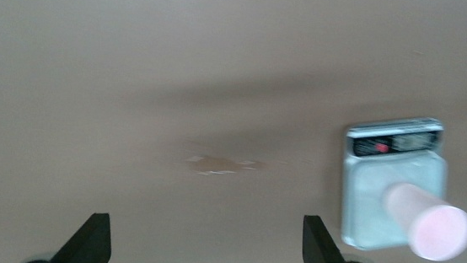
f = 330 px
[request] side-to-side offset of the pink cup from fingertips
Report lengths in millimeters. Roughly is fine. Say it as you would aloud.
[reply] two hundred sixty-seven millimetres to the right
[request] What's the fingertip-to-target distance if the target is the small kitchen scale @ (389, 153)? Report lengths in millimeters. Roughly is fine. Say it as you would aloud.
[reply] four hundred three millimetres
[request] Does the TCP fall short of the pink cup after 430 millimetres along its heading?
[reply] no
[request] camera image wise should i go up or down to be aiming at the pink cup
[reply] down
